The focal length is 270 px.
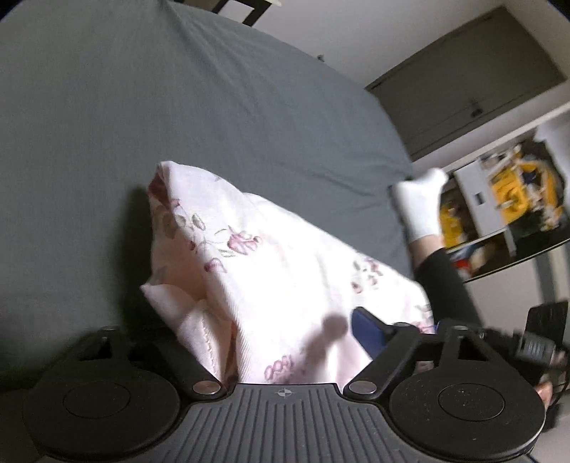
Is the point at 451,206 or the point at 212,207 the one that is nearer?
the point at 212,207

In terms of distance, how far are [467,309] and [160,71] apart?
454mm

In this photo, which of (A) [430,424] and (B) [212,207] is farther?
(B) [212,207]

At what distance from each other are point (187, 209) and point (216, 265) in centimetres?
2.8

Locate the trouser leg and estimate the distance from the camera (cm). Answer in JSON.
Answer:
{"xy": [445, 285], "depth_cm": 32.3}

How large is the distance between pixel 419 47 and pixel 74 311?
2.73m

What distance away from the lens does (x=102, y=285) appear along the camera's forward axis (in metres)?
0.12

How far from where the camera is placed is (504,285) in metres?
1.27

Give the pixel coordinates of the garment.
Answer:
(281,285)

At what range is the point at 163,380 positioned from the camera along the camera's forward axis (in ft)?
0.20

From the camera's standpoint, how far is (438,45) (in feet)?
5.05

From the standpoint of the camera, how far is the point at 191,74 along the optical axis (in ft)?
0.69

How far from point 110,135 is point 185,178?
93 millimetres

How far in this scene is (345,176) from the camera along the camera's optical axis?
13.05 inches

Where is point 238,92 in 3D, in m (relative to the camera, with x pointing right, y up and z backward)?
(-0.050, 0.164, -0.245)

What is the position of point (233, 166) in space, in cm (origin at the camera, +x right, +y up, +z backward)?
(-4.2, 6.6, -20.8)

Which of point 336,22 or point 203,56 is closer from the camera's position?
point 203,56

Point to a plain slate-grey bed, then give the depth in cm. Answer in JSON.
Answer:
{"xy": [178, 107], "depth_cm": 18.8}

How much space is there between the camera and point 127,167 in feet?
0.48

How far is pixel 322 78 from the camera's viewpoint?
431 mm
